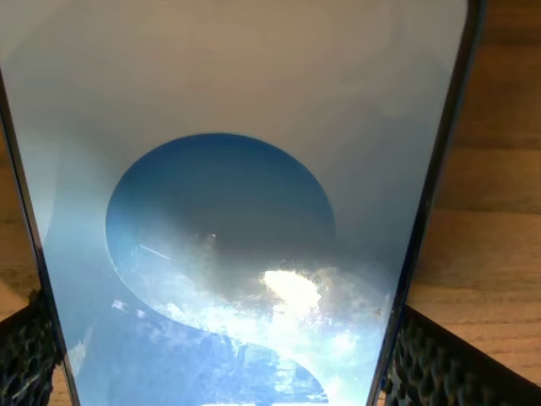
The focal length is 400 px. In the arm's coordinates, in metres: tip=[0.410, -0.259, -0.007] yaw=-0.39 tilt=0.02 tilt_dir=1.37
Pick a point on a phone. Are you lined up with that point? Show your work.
Phone: pixel (227, 97)
Going straight down, the gripper lands at: (217, 327)
Gap right in the picture ≈ 0.002 m
Gap up in the picture ≈ 0.056 m
Picture right, in the arm's axes = (cos(yaw), sin(yaw)) = (cos(-0.39), sin(-0.39)) = (0.925, -0.380)
Picture up, in the arm's axes = (-sin(yaw), cos(yaw)) = (0.380, 0.925)
Move = gap right × picture right + gap up × picture up = 0.002 × (0.925, -0.380) + 0.056 × (0.380, 0.925) = (0.023, 0.051) m
Target = tip + move = (0.410, -0.259) + (0.023, 0.051) = (0.433, -0.208) m
Distance to move = √(0.023² + 0.051²) = 0.056 m
Lined up (within 0.02 m)? 0.056 ≥ 0.02, so no
